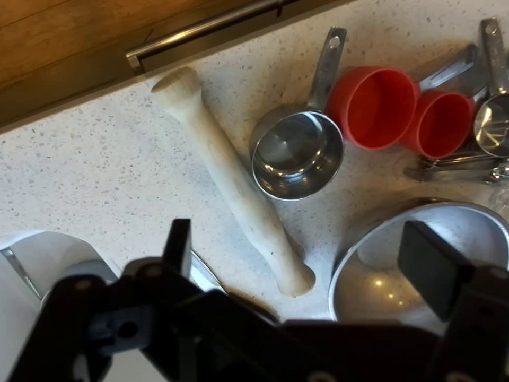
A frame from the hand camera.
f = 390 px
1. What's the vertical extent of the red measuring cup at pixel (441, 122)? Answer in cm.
around 4.6 centimetres
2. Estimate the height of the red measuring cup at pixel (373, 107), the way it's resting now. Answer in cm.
around 4.9 centimetres
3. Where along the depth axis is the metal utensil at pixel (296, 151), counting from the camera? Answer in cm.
around 39.8 centimetres
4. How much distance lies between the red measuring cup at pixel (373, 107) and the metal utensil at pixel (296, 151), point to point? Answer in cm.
around 8.4 centimetres
